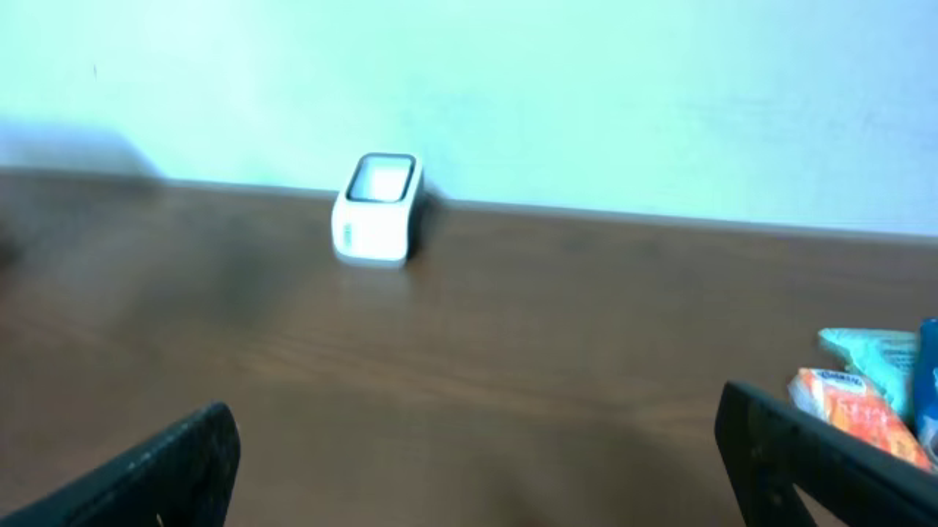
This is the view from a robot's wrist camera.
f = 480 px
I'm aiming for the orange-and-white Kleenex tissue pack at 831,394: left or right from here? For the orange-and-white Kleenex tissue pack at 831,394, it's right.
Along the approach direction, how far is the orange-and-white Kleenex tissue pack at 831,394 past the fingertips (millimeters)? 204 millimetres.
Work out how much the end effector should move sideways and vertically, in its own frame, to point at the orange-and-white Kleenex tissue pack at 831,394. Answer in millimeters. The in-plane displacement from the gripper axis to the orange-and-white Kleenex tissue pack at 831,394 amounts to 268 millimetres right and 161 millimetres down.
